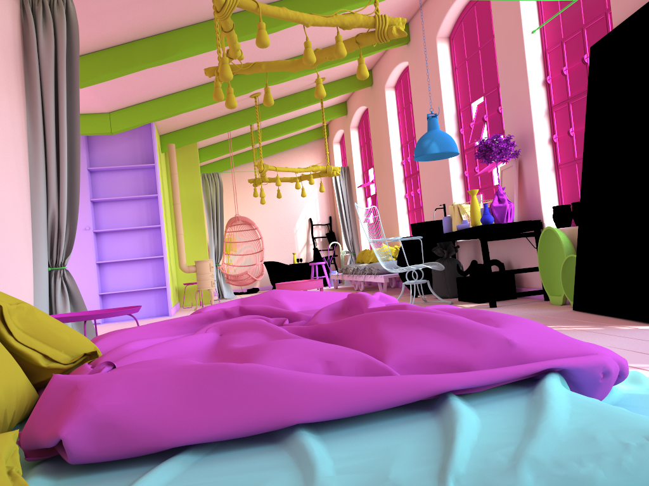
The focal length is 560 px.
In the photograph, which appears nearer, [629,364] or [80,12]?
[629,364]

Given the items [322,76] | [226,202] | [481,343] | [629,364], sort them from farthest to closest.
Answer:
[226,202] → [322,76] → [629,364] → [481,343]

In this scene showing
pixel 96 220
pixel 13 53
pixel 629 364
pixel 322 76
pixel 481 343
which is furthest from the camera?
pixel 322 76

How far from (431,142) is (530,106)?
1.11 metres

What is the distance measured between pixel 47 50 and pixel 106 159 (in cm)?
481

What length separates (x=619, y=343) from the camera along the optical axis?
3.12m

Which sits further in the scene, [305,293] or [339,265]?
[339,265]

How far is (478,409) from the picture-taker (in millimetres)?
1370

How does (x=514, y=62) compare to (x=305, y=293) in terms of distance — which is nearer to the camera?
(x=305, y=293)

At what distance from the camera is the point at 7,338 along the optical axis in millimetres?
1697

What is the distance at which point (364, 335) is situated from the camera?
162 cm

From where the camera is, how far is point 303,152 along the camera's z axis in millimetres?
14601

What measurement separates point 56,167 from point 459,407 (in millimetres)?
3643

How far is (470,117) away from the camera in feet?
24.2

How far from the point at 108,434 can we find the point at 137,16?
5.13 metres

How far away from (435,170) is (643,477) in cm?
731

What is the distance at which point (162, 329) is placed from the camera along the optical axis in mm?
2213

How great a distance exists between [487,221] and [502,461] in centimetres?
472

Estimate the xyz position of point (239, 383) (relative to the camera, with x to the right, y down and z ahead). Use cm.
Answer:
(-19, 30, 127)

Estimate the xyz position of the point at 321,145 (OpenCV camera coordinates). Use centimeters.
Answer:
(-7, -273, 1470)

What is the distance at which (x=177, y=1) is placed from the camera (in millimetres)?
5373

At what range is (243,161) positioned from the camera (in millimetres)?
14105

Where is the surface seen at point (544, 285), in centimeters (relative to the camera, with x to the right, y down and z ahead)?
(209, 35, 534)
